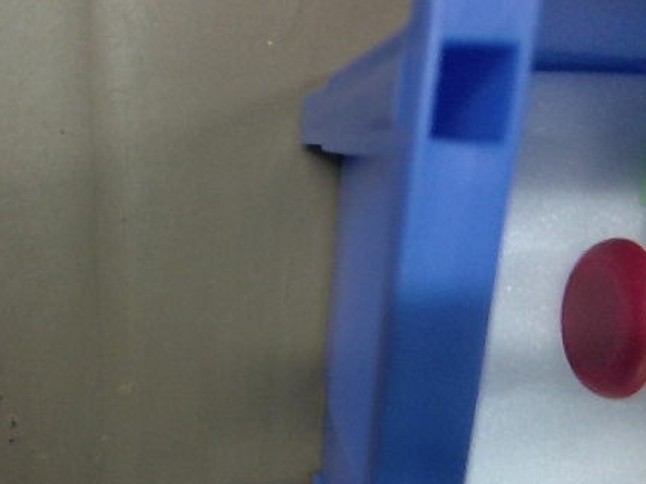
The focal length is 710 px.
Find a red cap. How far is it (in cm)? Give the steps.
Position in the image: (615, 300)
Opposite edges: (616, 238), (616, 396)
Size in the image = 396 - 238 = 158 px
Actual size ≈ 3.8 cm
Depth = focal length * actual size / size in the image = 710 * 3.8 / 158 = 17.1 cm
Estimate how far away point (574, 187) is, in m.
0.19
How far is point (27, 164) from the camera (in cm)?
20.8
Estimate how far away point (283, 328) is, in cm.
21.9
